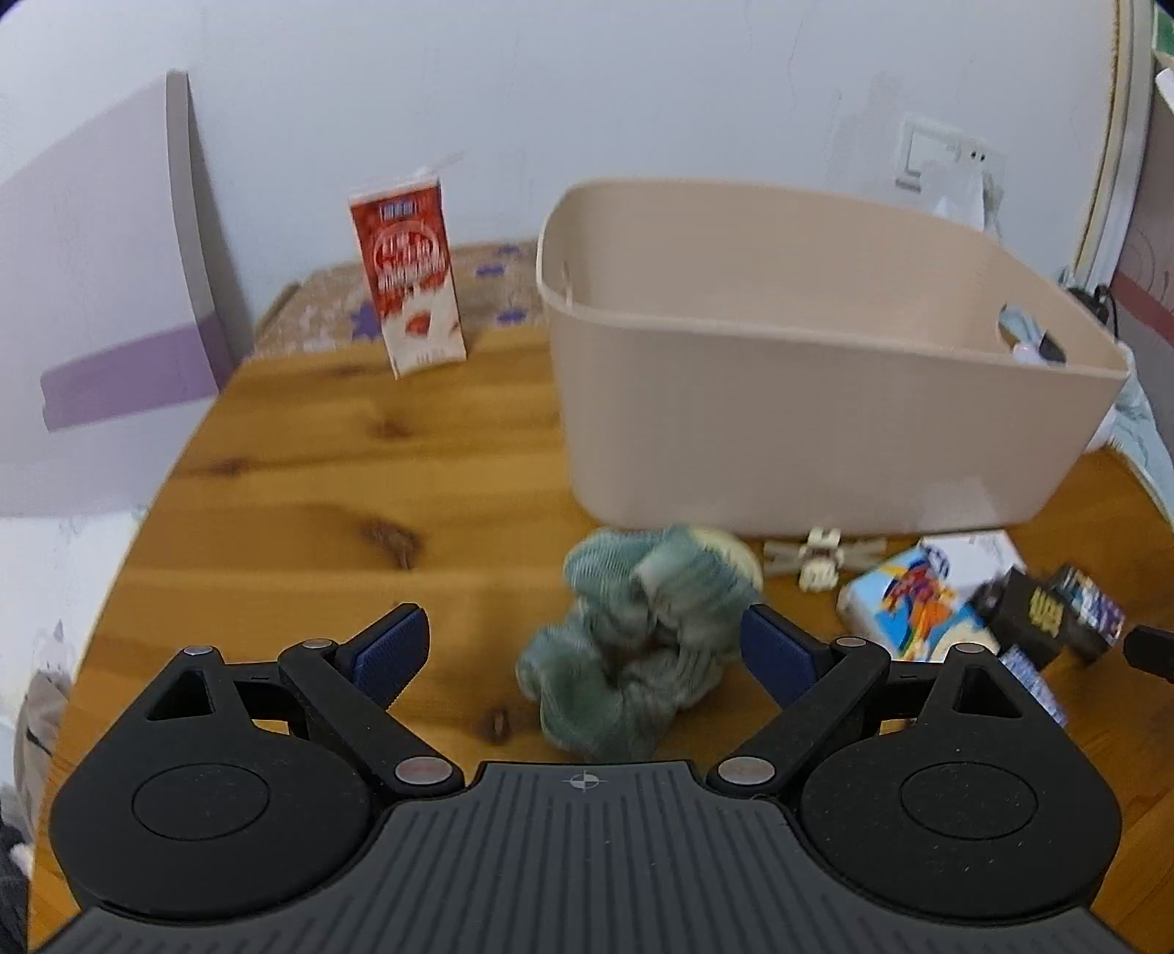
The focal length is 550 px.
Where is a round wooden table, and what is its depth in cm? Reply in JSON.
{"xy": [309, 456], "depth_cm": 30.8}
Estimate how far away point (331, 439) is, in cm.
31.7
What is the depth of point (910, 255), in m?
0.314
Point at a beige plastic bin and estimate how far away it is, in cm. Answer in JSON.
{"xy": [808, 412], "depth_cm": 17.9}
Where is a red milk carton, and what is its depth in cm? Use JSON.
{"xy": [409, 283], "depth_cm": 32.2}
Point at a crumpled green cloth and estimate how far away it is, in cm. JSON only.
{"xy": [635, 646], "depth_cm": 18.3}
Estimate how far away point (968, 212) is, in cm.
40.7
